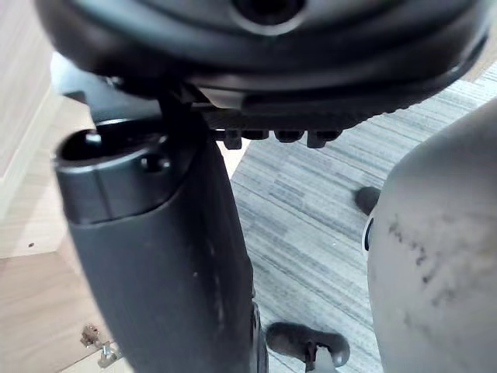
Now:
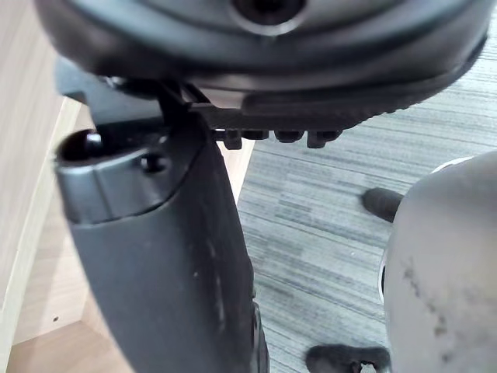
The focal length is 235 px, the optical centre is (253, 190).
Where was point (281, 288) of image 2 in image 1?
[258, 263]
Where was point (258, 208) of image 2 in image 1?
[253, 183]
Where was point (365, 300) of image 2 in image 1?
[335, 289]
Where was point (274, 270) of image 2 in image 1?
[255, 245]
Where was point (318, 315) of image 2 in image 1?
[287, 294]
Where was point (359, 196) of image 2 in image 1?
[353, 191]
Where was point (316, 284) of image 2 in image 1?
[293, 265]
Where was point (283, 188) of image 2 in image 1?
[281, 168]
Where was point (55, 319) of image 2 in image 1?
[31, 245]
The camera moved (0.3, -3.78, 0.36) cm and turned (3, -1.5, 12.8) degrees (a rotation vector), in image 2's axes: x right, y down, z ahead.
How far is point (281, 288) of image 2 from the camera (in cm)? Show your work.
In image 1: (258, 263)
Lens distortion: small
With the camera's turn undone = (258, 263) rotated by (-3, 1.5, -12.8) degrees = (282, 273)
Parallax in y = 273 - 288 = -15 px
Pixels from centre = 273 - 190 = 83 px
Depth = (focal length * move down - pixels from centre * move ahead) / parallax = (235 * (-3.78) - 83 * 0.36) / (-15) = (-888.3 - 29.88) / (-15) = -918.18 / (-15) = 61.2 cm
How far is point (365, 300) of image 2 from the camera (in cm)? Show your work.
In image 1: (335, 289)
Lens distortion: small
With the camera's turn undone = (335, 289) rotated by (-3, 1.5, -12.8) degrees = (366, 283)
Parallax in y = 283 - 300 = -17 px
Pixels from centre = 283 - 190 = 93 px
Depth = (focal length * move down - pixels from centre * move ahead) / parallax = (235 * (-3.78) - 93 * 0.36) / (-17) = (-888.3 - 33.48) / (-17) = -921.78 / (-17) = 54.2 cm
